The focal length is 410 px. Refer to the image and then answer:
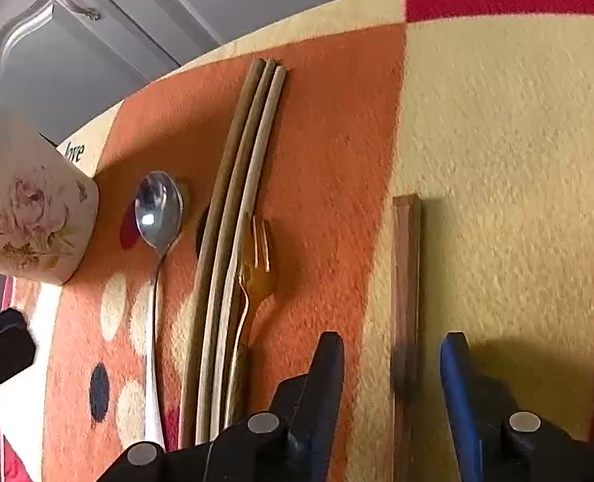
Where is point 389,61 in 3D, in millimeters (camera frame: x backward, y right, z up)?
(-180, 41, 87)

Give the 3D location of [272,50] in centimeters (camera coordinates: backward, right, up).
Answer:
(-23.3, -1.9, 11.7)

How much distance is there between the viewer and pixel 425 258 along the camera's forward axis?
0.451 ft

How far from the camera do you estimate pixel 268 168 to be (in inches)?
7.66

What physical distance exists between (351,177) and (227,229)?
62 millimetres

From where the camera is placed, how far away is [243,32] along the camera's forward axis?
0.532 m

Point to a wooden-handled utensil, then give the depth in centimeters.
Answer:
(404, 276), 13.7 centimeters

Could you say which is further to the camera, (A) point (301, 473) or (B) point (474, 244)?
(B) point (474, 244)

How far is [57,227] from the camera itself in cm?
24.9

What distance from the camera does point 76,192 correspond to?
0.873 ft

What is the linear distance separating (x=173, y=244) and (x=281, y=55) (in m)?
0.125

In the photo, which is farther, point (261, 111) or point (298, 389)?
point (261, 111)

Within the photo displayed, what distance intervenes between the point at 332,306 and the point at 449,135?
0.267 ft

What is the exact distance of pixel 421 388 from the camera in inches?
4.84

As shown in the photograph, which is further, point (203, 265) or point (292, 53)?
point (292, 53)

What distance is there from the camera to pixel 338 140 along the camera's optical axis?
178 mm

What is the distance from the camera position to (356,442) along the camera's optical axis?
5.05 inches

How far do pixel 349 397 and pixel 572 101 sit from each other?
0.465ft
